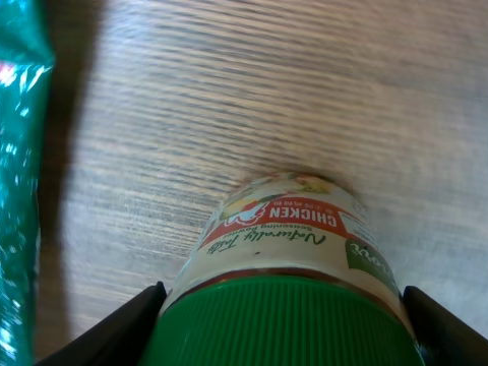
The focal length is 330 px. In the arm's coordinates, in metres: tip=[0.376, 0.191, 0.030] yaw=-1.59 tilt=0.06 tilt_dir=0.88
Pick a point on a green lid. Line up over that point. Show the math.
Green lid: at (261, 319)
Going straight down, the gripper lands at: (289, 227)
Offset right in the image ≈ -0.001 m
Offset up in the image ≈ 0.024 m, after correcting for the viewing angle (in raw pixels, the point is below the landing spot)
Image right, in the arm's axes = (cos(yaw), sin(yaw)) = (cos(-1.59), sin(-1.59)) = (-0.019, -1.000)
Image up, in the arm's axes = (-sin(yaw), cos(yaw)) = (1.000, -0.019)
Move = offset right × image right + offset up × image up = -0.001 × (-0.019, -1.000) + 0.024 × (1.000, -0.019) = (0.024, 0.001) m
Goal = tip + move = (0.376, 0.191) + (0.024, 0.001) = (0.400, 0.192) m
Distance to move = √(0.024² + 0.001²) = 0.024 m
Lined up already (within 0.02 m)? 0.024 ≥ 0.02, so no
